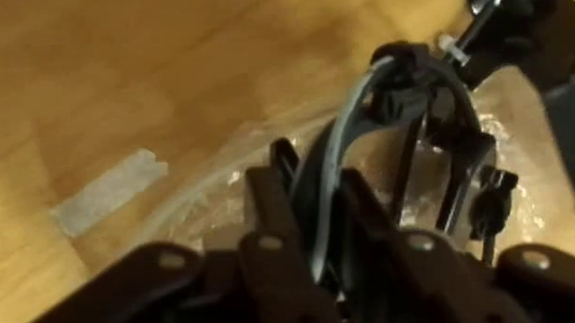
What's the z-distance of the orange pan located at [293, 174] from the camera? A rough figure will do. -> I can't answer that: there isn't an orange pan in the photo.
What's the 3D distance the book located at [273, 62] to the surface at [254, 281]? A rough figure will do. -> I can't tell, because I don't see any book.
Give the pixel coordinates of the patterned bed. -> The camera can't see the patterned bed from here.
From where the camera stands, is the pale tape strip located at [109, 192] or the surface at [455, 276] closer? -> The surface at [455, 276], by the look of it.
